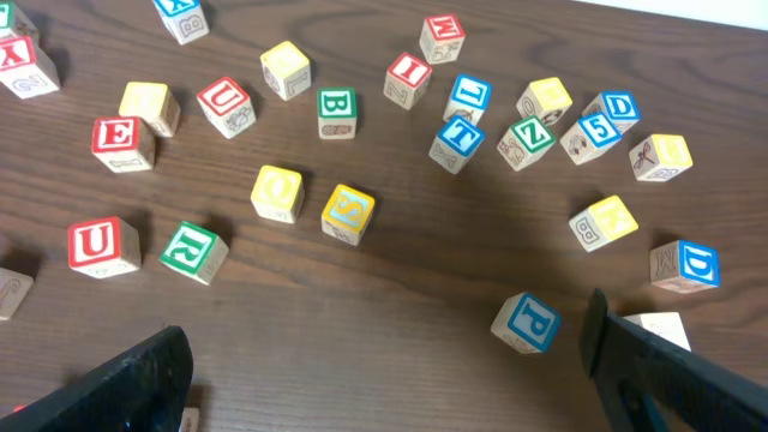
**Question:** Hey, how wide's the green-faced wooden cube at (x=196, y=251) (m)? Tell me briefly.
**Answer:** The width of the green-faced wooden cube at (x=196, y=251) is 0.036m.

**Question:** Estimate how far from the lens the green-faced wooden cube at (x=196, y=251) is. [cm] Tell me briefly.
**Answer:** The camera sees the green-faced wooden cube at (x=196, y=251) at a depth of 25.4cm.

